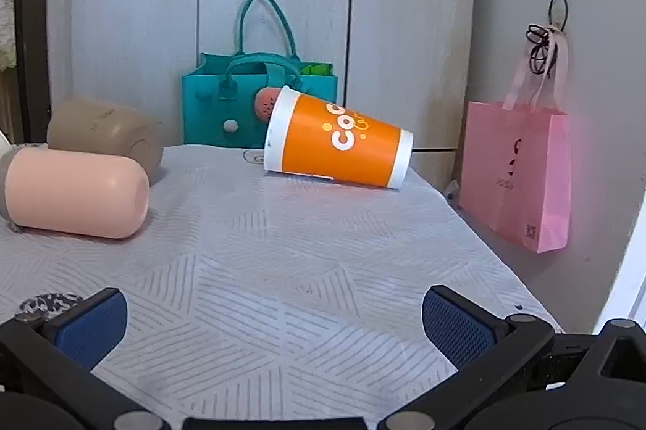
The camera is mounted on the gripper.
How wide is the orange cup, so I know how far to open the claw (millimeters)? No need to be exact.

67 mm.

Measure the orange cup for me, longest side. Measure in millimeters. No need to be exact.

137 mm.

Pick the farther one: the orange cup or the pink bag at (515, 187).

The pink bag.

